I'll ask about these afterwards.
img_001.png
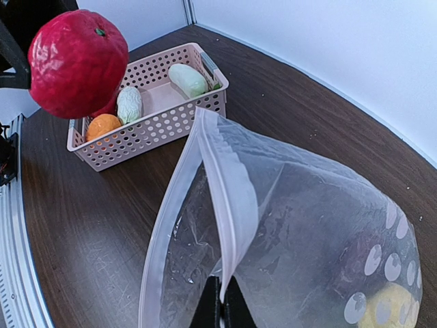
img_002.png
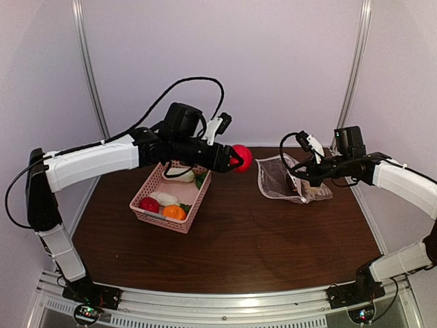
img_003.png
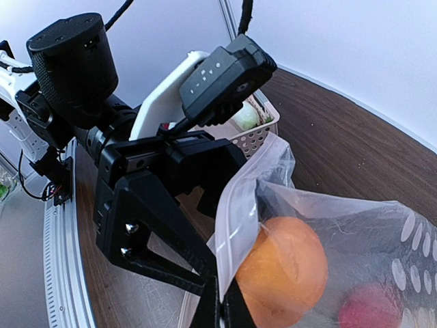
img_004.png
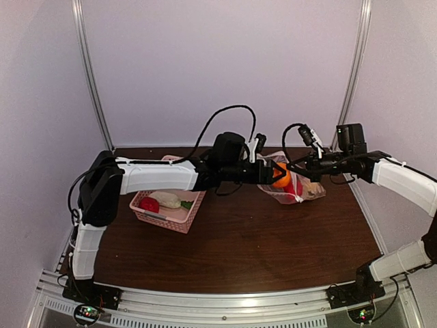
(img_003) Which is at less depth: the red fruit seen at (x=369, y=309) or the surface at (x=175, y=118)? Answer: the surface at (x=175, y=118)
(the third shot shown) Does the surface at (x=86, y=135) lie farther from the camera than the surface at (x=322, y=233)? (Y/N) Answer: N
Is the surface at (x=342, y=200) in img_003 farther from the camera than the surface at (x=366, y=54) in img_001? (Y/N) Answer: N
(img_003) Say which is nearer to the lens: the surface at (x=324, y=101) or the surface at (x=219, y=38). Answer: the surface at (x=324, y=101)
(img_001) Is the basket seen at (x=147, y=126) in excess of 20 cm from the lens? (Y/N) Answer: Y
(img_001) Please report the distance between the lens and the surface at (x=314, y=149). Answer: about 37.6 cm
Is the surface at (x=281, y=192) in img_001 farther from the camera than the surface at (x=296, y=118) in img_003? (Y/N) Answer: N
